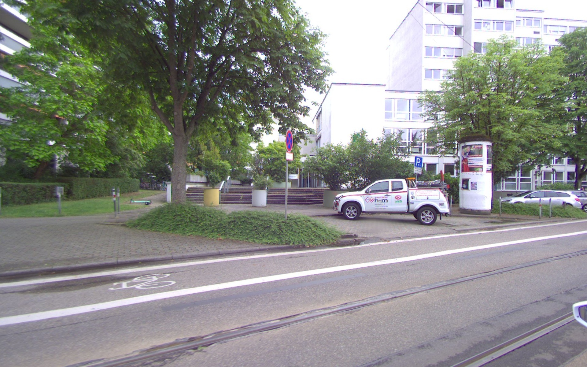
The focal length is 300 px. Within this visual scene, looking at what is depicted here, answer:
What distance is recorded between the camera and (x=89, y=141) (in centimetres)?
1988

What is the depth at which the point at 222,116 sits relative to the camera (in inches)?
520

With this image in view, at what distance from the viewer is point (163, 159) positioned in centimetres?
3290

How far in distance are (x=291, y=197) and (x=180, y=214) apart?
12.2 m

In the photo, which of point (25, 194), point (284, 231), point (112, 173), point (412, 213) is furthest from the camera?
point (112, 173)

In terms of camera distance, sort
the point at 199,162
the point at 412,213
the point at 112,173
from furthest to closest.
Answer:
the point at 199,162, the point at 112,173, the point at 412,213

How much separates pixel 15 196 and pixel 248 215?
42.6 feet

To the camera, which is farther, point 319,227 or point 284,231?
point 319,227

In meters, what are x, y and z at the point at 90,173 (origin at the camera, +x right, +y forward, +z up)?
(-14.40, 21.17, 0.84)

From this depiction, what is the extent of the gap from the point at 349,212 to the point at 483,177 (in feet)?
28.3

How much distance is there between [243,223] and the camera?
8611 millimetres

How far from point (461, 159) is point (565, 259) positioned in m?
11.5

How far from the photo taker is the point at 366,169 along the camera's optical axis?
1873 centimetres

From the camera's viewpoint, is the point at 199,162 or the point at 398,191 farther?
the point at 199,162

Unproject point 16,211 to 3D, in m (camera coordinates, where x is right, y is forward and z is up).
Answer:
(-10.48, 11.29, -0.93)

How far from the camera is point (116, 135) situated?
23.4m

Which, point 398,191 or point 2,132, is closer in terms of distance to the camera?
point 398,191

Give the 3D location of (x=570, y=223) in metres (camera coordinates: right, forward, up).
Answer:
(12.08, 13.23, -1.59)

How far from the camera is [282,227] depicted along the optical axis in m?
8.20

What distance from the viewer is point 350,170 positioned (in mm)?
17735

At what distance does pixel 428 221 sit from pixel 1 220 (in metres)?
15.0

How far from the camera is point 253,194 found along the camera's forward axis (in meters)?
17.8

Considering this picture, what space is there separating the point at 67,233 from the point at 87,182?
1336cm
